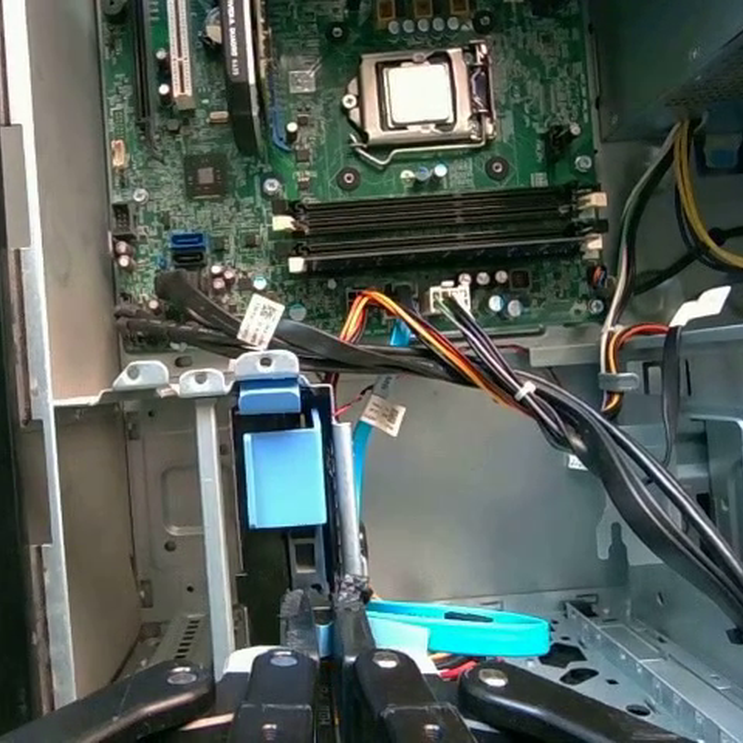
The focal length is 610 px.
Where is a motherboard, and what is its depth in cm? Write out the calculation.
Location: (313, 150)
Edges: (112, 167), (595, 167)
Size in the image = 595 − 112 = 483 px
Actual size ≈ 24.1 cm
Distance = focal length × actual size ÷ size in the image = 610 × 24.1 ÷ 483 = 30.4 cm
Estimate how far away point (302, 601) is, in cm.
16.4
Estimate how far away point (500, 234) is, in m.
0.296
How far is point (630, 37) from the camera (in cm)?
28.4
